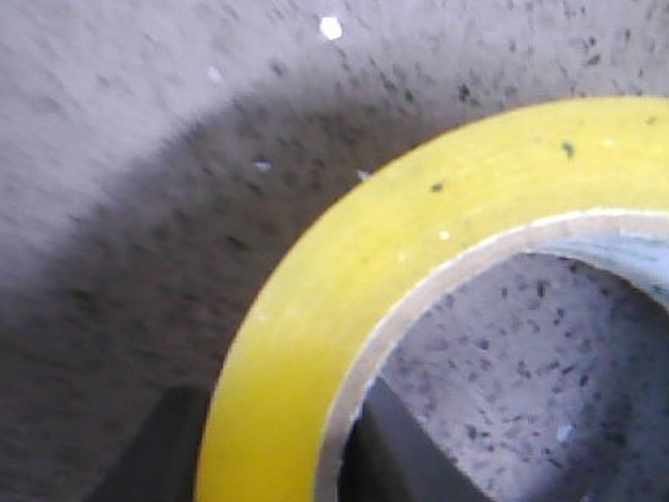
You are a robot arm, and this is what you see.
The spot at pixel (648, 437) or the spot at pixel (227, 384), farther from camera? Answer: the spot at pixel (648, 437)
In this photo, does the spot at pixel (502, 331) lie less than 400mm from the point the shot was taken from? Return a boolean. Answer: true
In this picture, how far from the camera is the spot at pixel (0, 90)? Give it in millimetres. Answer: 138mm
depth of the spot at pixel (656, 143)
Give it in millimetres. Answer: 94mm
